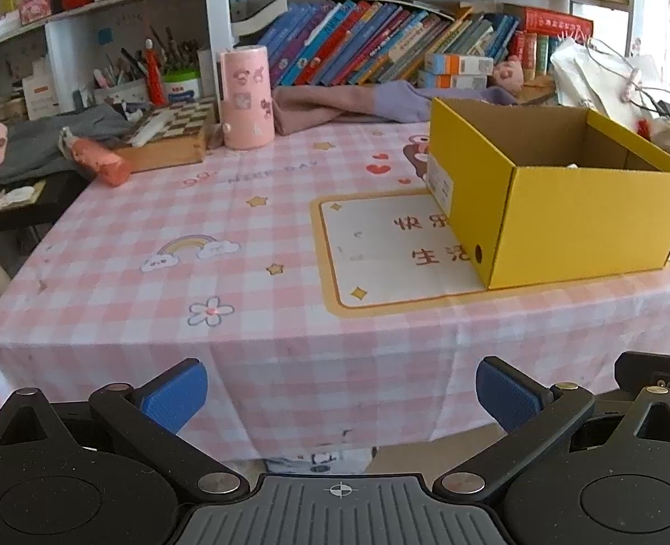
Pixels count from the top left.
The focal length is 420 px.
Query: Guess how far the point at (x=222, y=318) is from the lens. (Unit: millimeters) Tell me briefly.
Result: The estimated depth of the point at (x=222, y=318) from the camera is 331 mm.
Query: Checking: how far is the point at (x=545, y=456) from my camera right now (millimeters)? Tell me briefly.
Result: The point at (x=545, y=456) sits 68 mm from the camera.
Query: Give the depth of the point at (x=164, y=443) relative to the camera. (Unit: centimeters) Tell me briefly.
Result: The distance from the camera to the point at (x=164, y=443) is 7.1 cm.
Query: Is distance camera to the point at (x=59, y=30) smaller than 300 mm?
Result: no
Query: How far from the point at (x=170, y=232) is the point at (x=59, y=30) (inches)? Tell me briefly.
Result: The distance of the point at (x=59, y=30) from the point at (x=170, y=232) is about 27.8 in.
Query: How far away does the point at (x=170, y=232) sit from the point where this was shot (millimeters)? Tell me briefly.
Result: From the viewpoint of this photo, the point at (x=170, y=232) is 441 mm away.
